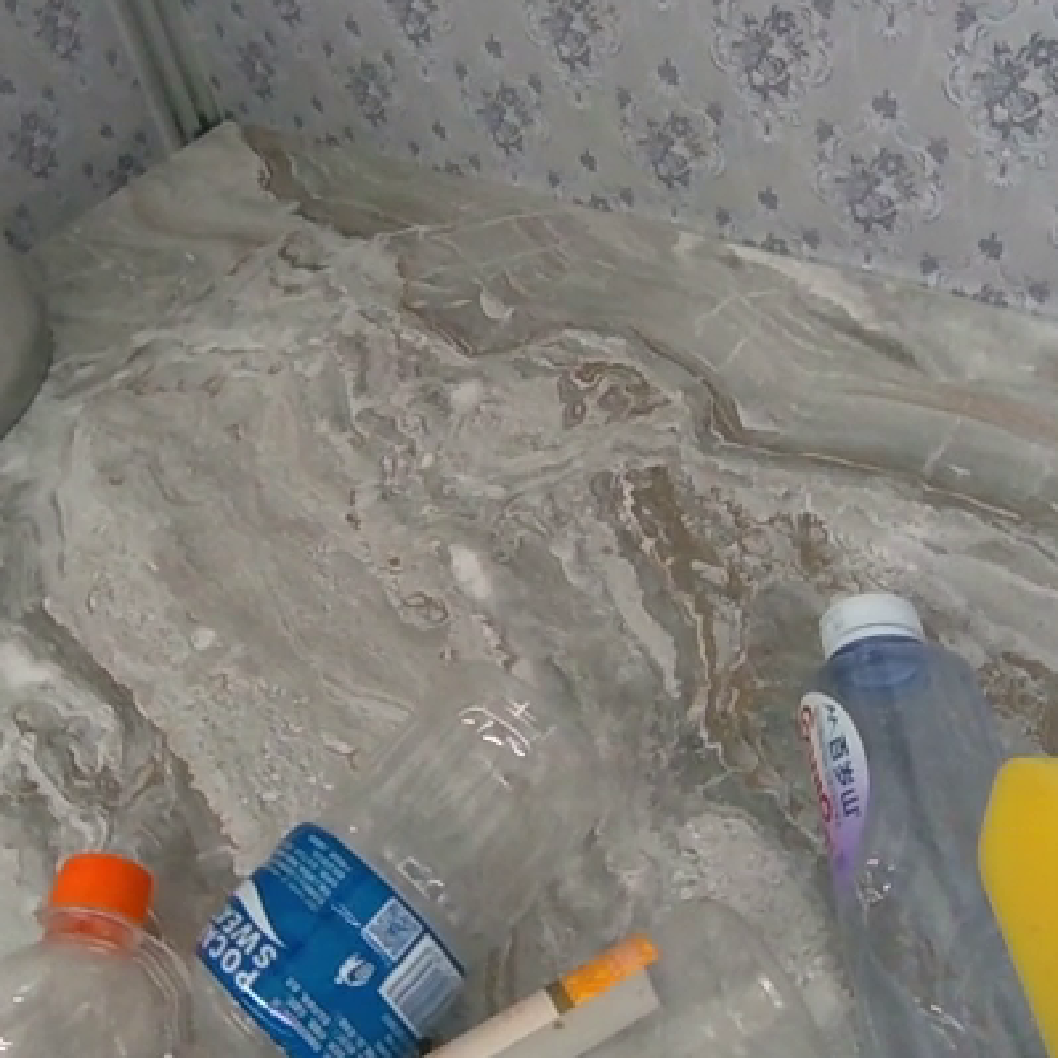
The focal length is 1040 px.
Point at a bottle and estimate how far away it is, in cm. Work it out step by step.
Location: (340, 953)
Edge pixels: (316, 822), (483, 953)
Span in the image = sqrt((483 - 316)^2 + (953 - 822)^2) = 212 px
True span: about 6.0 cm
Distance from the camera = focal length * true span / span in the image = 1040 * 6.0 / 212 = 29.4 cm
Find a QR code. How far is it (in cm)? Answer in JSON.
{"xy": [393, 929], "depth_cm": 27.5}
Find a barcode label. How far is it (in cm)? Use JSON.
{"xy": [422, 982], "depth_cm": 27.4}
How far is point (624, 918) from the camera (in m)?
0.320
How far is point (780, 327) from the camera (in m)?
0.507
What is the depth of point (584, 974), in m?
0.264
